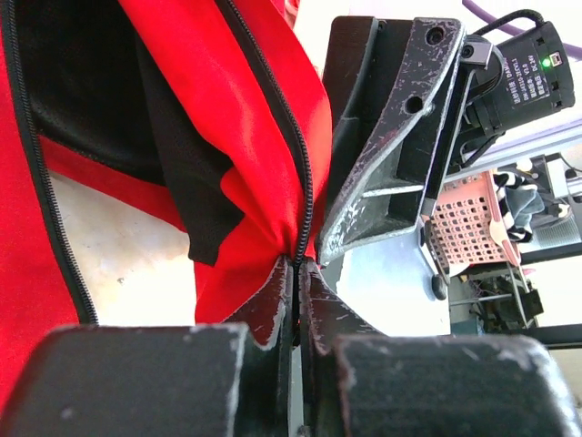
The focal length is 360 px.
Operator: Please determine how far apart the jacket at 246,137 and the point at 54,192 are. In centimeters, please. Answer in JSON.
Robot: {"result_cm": 12.9}
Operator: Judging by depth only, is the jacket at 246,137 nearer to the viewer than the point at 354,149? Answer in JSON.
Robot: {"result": true}
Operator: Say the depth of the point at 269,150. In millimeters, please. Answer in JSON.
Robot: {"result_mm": 129}
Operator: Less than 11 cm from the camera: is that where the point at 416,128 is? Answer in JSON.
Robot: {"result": false}
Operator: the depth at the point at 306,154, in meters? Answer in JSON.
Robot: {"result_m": 0.130}
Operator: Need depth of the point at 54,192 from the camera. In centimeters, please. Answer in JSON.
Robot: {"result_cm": 18.8}
